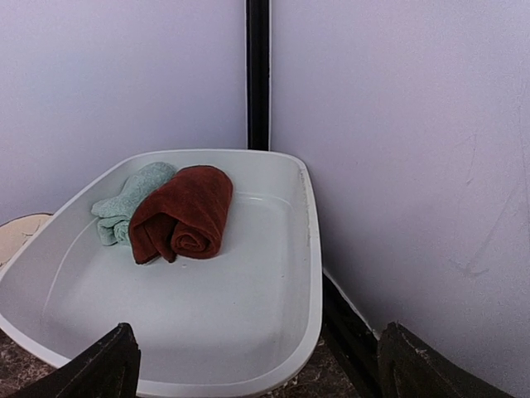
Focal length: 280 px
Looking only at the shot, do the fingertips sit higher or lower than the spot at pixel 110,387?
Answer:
Higher.
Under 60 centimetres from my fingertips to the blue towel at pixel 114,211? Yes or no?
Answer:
Yes.
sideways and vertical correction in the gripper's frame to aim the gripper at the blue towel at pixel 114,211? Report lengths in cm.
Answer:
Left by 17.0 centimetres, then down by 5.8 centimetres.
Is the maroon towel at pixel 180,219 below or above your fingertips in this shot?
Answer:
Above.
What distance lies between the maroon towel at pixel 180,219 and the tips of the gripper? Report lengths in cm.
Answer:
~21.8 centimetres.
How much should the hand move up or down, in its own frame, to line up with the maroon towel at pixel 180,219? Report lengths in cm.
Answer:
Down by 5.8 centimetres.
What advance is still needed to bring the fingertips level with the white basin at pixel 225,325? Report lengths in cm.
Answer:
~10.8 centimetres.
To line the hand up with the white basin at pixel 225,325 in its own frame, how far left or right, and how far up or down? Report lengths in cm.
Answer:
Left by 3.0 centimetres, then down by 12.2 centimetres.
